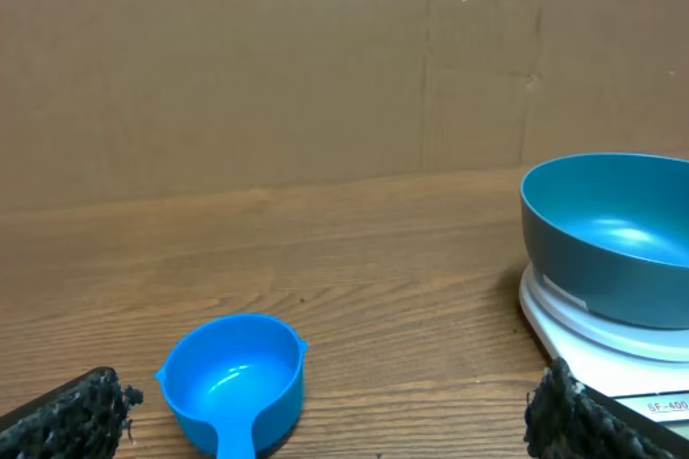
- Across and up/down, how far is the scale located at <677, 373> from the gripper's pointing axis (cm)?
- Shift 21.2 centimetres right and 11.8 centimetres down.
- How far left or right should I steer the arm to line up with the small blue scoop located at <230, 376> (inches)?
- Just about 2.9 inches left.
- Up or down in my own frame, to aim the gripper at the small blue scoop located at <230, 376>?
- Go down.
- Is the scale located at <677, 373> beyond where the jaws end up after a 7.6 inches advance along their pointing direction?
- No
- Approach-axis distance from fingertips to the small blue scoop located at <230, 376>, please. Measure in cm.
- Around 16.1 centimetres forward.
